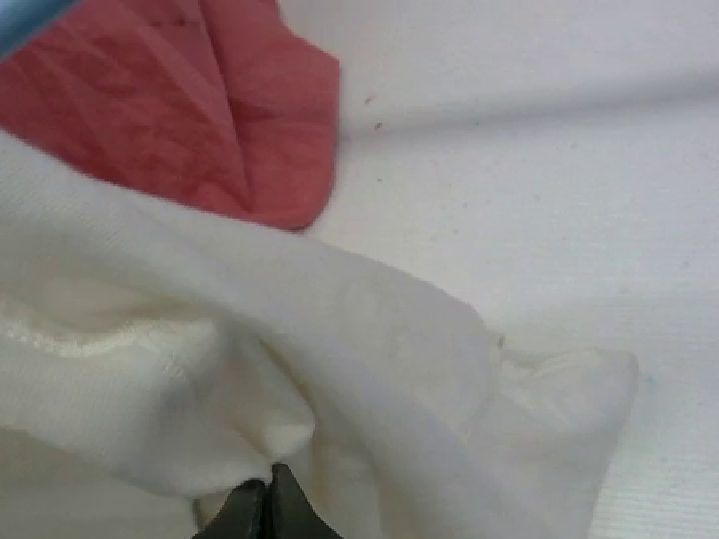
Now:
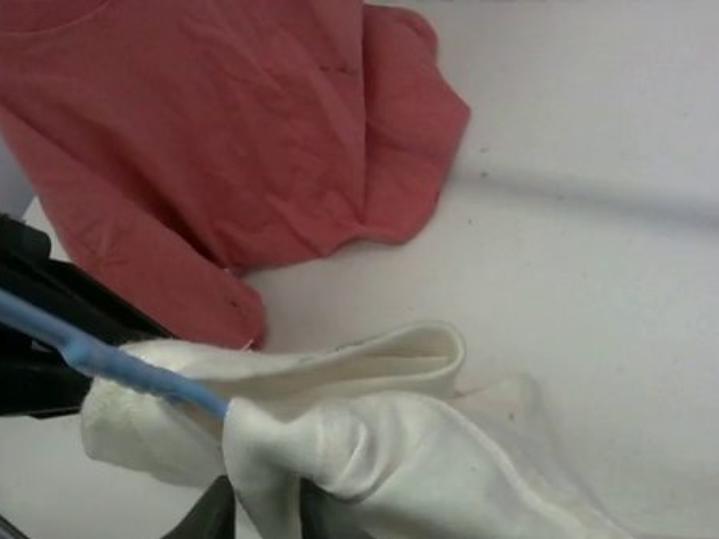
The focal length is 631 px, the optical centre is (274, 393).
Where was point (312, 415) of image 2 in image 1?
moved
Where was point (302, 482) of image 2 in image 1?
moved
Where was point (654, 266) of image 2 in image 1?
[615, 163]
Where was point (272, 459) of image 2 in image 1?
moved
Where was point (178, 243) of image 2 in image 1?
hidden
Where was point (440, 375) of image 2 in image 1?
moved
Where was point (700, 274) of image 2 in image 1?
[673, 156]
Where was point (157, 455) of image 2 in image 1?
moved
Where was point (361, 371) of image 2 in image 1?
moved
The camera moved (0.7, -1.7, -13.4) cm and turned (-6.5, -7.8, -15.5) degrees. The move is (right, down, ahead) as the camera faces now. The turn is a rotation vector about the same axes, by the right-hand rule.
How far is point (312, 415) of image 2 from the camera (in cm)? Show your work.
In image 1: it moved, so can't triangulate
Depth by eye ≈ 13.9 cm
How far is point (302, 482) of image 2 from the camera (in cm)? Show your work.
In image 1: it moved, so can't triangulate
Depth by eye ≈ 14.0 cm
